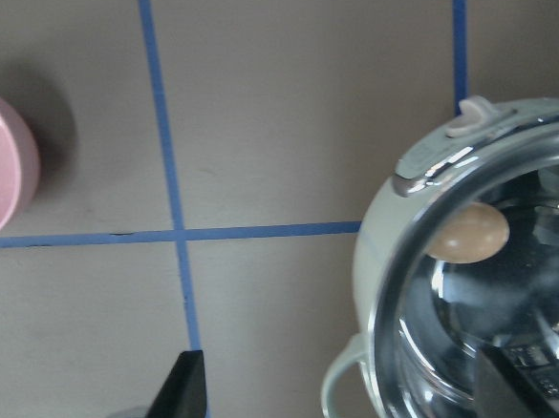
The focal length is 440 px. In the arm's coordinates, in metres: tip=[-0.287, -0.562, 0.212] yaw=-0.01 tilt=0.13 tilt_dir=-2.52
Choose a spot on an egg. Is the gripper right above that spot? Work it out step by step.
Egg: at (476, 233)
Spot straight below the gripper: (343, 223)
Error right in the picture ≈ 0.086 m
Error up in the picture ≈ 0.013 m (measured parallel to the ground, though from here the point appears below the landing spot)
Picture right, in the arm's axes = (cos(yaw), sin(yaw)) = (cos(-0.01), sin(-0.01)) = (1.000, -0.010)
Picture up, in the arm's axes = (-sin(yaw), cos(yaw)) = (0.010, 1.000)
Move = error right * picture right + error up * picture up = 0.086 * (1.000, -0.010) + 0.013 * (0.010, 1.000) = (0.086, 0.012) m
New position = tip + move = (-0.287, -0.562) + (0.086, 0.012) = (-0.201, -0.550) m
Length of the move = sqrt(0.086^2 + 0.012^2) = 0.087 m
Lined up (within 0.02 m)? 0.087 >= 0.02, so no
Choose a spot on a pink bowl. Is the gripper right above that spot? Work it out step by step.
Pink bowl: at (15, 152)
Spot straight below the gripper: (343, 223)
Error right in the picture ≈ -0.241 m
Error up in the picture ≈ 0.064 m
Picture right, in the arm's axes = (cos(yaw), sin(yaw)) = (cos(-0.01), sin(-0.01)) = (1.000, -0.010)
Picture up, in the arm's axes = (-sin(yaw), cos(yaw)) = (0.010, 1.000)
Move = error right * picture right + error up * picture up = -0.241 * (1.000, -0.010) + 0.064 * (0.010, 1.000) = (-0.240, 0.066) m
New position = tip + move = (-0.287, -0.562) + (-0.240, 0.066) = (-0.527, -0.496) m
Length of the move = sqrt((-0.240)^2 + 0.066^2) = 0.249 m
Lined up (within 0.02 m)? 0.249 >= 0.02, so no
